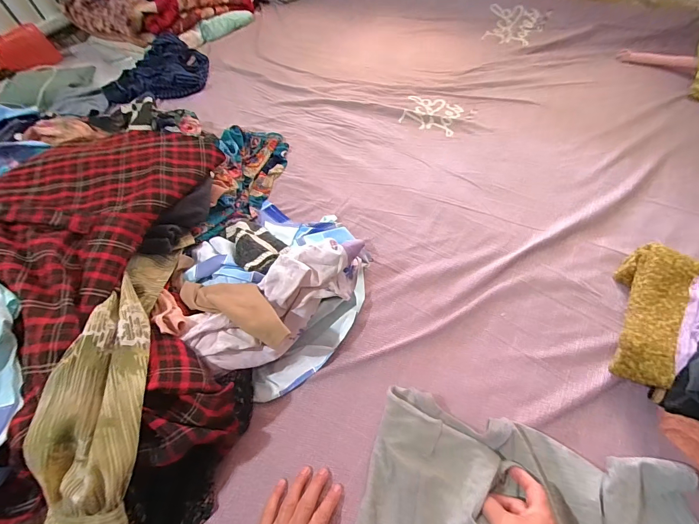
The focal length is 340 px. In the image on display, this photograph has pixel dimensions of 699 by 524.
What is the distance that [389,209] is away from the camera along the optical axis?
0.74 m

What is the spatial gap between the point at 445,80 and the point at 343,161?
1.590 ft

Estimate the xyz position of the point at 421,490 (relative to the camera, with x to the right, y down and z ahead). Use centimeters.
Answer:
(9.2, 29.1, 42.8)

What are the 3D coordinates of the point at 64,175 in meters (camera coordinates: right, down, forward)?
(-0.510, -0.155, 0.602)

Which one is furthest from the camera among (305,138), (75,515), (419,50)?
(419,50)

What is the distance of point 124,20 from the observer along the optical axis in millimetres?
1209

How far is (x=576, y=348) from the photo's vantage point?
53.5 centimetres

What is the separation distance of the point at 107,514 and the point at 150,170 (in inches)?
20.25

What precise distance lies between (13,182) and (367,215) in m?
0.65

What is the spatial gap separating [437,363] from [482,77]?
93.0 centimetres

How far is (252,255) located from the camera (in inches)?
22.66

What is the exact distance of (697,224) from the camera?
67.4 cm

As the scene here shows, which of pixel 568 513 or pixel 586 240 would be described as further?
pixel 586 240

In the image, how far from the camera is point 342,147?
879mm

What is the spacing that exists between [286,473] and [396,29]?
1.43 meters

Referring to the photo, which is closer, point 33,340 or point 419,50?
point 33,340

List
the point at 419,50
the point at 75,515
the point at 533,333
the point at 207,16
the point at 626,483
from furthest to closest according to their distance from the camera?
the point at 207,16 > the point at 419,50 > the point at 533,333 > the point at 626,483 > the point at 75,515

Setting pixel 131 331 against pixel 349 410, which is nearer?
pixel 131 331

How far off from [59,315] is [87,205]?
0.710 feet

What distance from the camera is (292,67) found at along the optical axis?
3.888 feet

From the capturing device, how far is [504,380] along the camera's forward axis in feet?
1.70

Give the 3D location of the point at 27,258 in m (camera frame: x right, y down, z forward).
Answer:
(-0.475, -0.005, 0.497)

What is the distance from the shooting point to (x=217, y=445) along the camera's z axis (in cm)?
42.7
